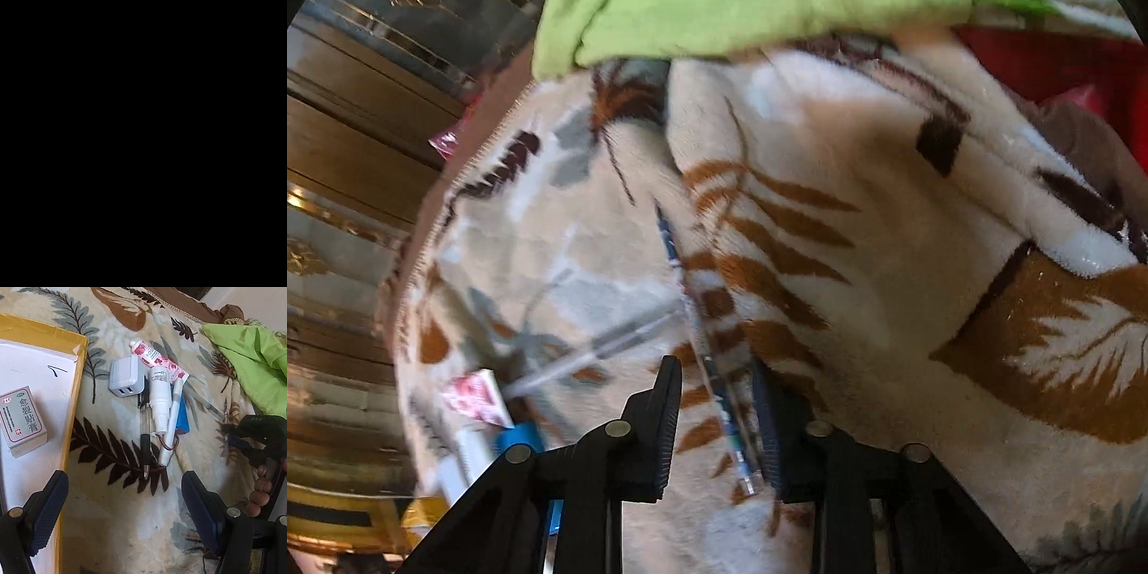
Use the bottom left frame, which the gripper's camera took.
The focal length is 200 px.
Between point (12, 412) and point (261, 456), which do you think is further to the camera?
point (261, 456)

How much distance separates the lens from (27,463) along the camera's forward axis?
14.8cm

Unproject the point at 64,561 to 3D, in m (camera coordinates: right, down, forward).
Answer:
(-0.068, 0.119, 0.136)

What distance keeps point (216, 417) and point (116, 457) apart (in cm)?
22.0

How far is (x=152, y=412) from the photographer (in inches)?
9.48

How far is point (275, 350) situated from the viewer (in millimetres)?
377

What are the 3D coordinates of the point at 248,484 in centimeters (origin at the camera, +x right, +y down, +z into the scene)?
(20.4, 10.5, 32.8)

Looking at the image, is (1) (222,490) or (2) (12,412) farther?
(1) (222,490)

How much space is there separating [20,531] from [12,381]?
0.160 meters

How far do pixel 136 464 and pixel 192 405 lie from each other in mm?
150

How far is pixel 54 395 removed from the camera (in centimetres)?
18.3

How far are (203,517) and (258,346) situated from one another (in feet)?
1.615

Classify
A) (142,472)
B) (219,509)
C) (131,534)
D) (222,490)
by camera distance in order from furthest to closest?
(222,490), (142,472), (131,534), (219,509)

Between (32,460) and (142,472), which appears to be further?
(142,472)

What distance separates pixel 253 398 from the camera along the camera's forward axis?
15.78 inches

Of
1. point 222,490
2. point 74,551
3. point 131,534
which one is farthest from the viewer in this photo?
point 222,490

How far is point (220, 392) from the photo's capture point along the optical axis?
380mm

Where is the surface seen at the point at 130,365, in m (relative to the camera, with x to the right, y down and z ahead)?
(-0.015, -0.076, 0.220)

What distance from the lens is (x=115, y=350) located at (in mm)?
262

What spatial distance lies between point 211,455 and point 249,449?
81 mm

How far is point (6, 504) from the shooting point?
0.125 m

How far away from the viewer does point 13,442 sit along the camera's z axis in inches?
4.68

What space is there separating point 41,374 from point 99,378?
74 mm
